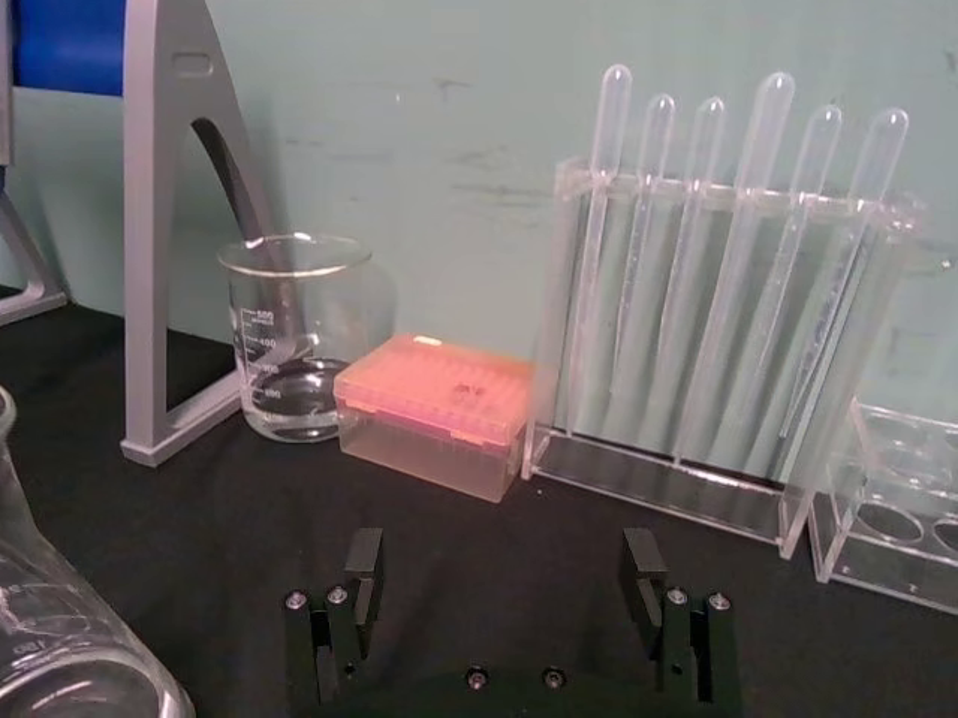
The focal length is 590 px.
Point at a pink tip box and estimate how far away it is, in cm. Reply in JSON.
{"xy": [434, 410], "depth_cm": 34.2}
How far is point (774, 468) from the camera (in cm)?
37.4
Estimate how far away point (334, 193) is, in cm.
42.0
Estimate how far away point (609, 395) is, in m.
0.397
